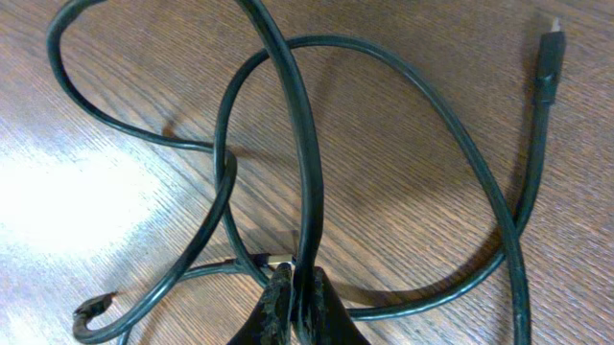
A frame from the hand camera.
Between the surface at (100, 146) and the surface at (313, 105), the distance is 15.9 centimetres.
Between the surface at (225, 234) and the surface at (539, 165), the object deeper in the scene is the surface at (225, 234).
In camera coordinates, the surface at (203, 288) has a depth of 18.1 centimetres.
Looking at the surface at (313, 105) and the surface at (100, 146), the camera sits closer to the surface at (313, 105).
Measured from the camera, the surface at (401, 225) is 15.0 centimetres away.
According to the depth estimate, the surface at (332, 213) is 16.2 centimetres from the camera.
